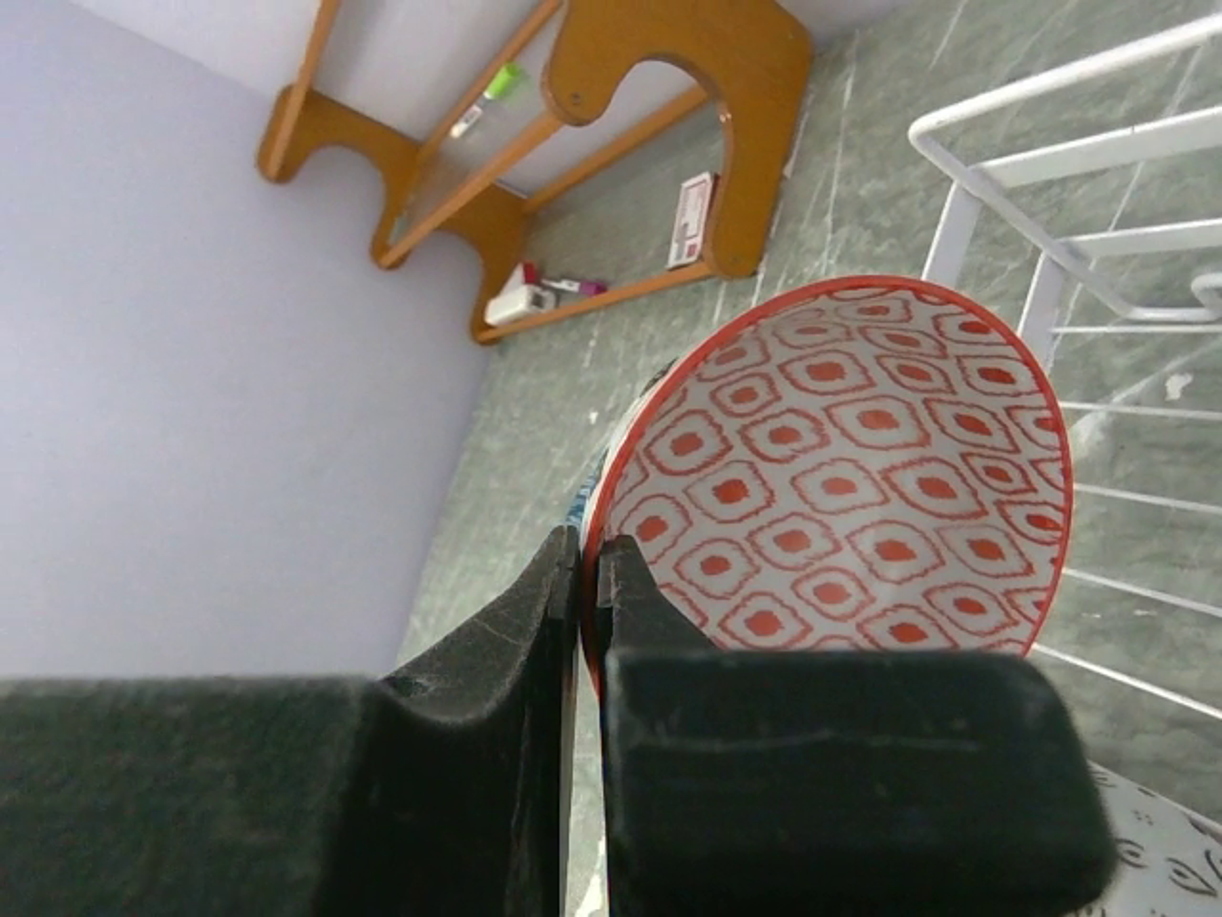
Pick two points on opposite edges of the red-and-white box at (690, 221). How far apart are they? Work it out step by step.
True span ≈ 7.0 cm
Endpoints: (680, 267), (701, 173)
Span in the image = √((701 − 680)² + (267 − 173)²) = 96 px
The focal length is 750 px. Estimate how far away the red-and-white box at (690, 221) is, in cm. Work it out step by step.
Distance = focal length × true span / span in the image = 750 × 7.0 / 96 = 54.7 cm
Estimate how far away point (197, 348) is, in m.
0.80
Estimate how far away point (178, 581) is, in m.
0.80
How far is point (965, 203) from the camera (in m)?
0.23
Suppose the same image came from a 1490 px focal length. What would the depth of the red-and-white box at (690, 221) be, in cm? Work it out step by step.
Distance = focal length × true span / span in the image = 1490 × 7.0 / 96 = 108.6 cm
